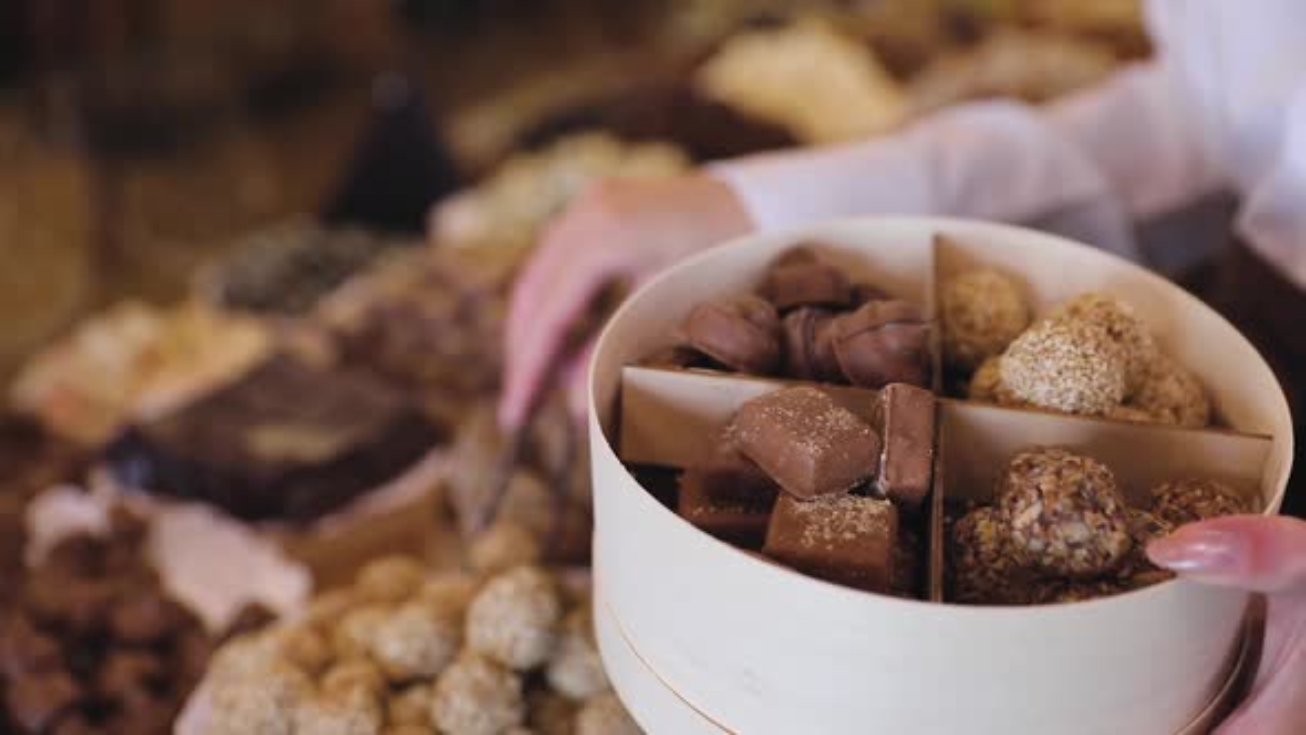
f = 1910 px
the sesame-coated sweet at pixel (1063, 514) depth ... 47.5 cm
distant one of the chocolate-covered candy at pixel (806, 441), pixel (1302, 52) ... pixel (1302, 52)
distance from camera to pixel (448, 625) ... 60.9 cm
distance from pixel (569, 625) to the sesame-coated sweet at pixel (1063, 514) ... 18.8 cm
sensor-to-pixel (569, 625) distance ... 60.4 cm
